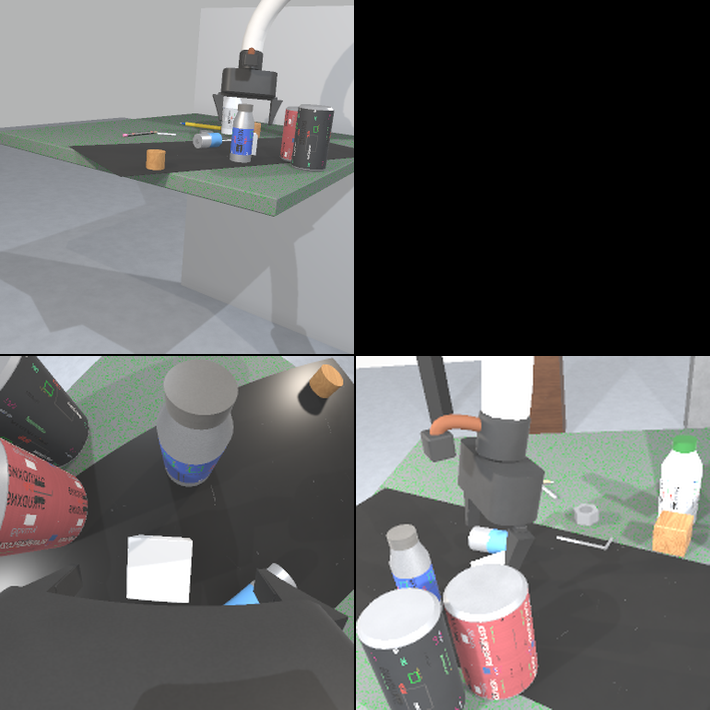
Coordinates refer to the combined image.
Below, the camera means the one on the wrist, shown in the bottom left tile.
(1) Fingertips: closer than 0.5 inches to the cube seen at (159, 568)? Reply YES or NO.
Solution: NO.
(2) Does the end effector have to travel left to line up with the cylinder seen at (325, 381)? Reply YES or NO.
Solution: NO.
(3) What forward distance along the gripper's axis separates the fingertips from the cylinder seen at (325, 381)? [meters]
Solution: About 0.091 meters.
